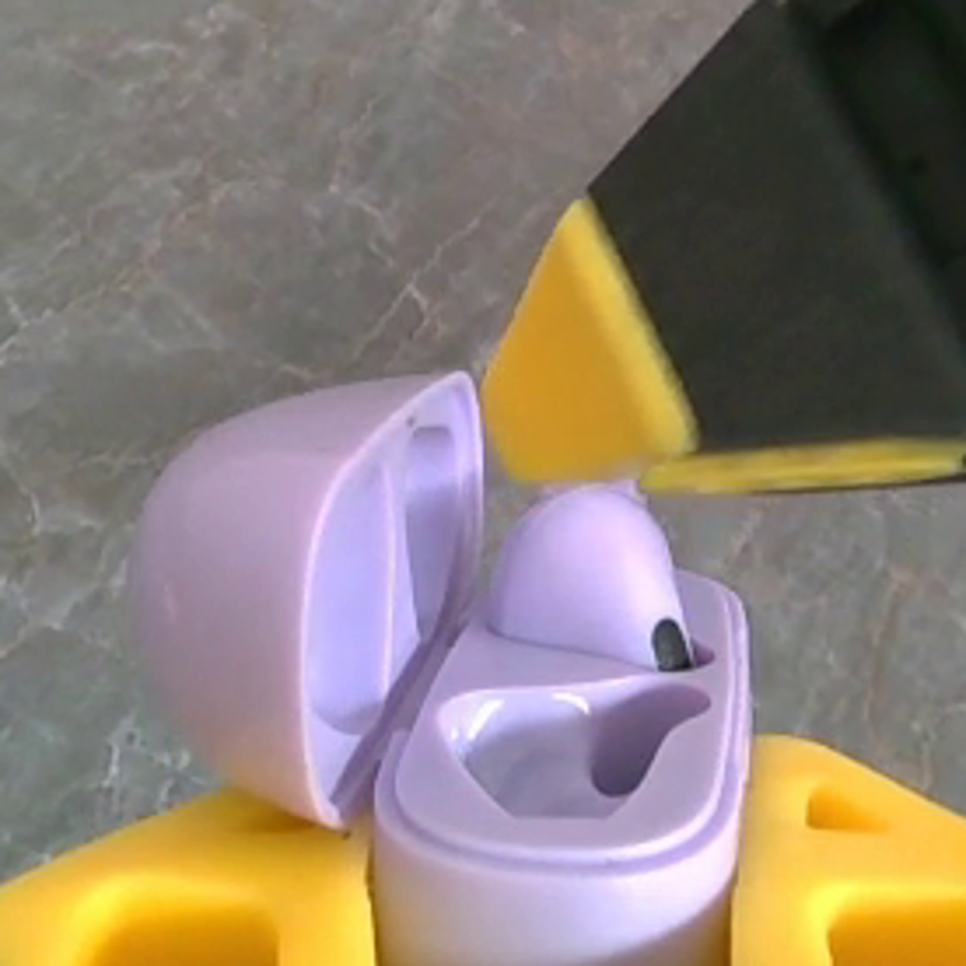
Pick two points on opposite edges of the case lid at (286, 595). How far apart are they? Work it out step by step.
Real span ≈ 2.5 cm
Endpoints: (203, 756), (396, 384)
Span in the image = sqrt((396 - 203)^2 + (756 - 384)^2) = 419 px
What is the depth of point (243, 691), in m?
0.070
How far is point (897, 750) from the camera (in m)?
0.369
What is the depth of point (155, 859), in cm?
7.1
